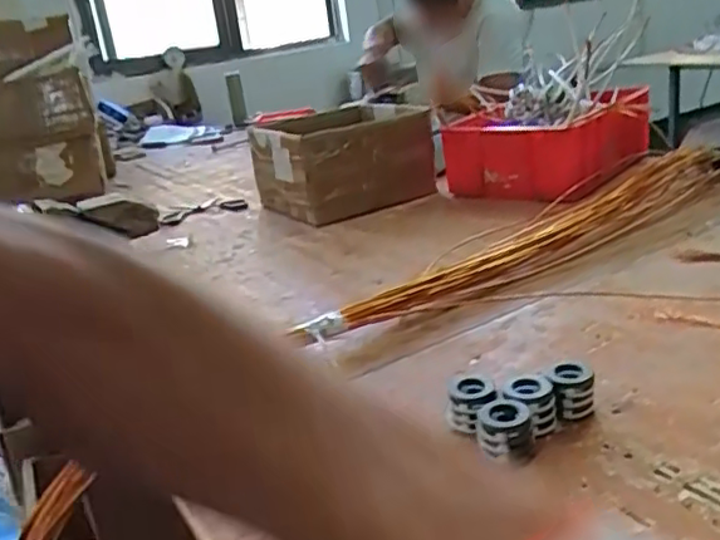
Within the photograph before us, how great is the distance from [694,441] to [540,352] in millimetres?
227

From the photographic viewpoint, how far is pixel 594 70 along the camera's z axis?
1747mm

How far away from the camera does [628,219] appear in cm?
118.8

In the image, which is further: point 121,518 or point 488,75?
point 488,75

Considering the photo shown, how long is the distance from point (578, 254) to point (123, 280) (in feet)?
3.174

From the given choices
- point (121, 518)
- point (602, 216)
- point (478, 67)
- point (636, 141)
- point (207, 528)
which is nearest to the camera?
point (207, 528)

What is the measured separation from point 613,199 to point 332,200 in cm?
61.2

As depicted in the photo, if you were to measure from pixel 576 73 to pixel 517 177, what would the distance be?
1.766 feet

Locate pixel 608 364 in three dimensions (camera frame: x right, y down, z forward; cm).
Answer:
(27.7, 10.6, 79.2)

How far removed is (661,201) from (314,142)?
662 millimetres

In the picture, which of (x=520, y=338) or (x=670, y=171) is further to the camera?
(x=670, y=171)

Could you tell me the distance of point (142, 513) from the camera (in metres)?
0.967

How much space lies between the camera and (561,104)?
1690 mm

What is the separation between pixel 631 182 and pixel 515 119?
17.95 inches

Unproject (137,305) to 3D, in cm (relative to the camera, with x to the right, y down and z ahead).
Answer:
(-7.3, 1.2, 23.4)

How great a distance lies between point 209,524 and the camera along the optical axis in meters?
0.608

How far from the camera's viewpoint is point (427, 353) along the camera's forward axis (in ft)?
2.868

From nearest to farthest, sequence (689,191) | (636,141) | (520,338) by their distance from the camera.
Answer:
(520,338), (689,191), (636,141)

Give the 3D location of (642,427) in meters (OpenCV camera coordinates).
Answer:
(0.268, 0.150, 0.675)

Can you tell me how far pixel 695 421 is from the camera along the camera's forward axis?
2.211 feet

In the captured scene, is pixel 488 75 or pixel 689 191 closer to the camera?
pixel 689 191

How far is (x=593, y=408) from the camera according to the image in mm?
695

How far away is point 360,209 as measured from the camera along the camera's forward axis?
162.4cm
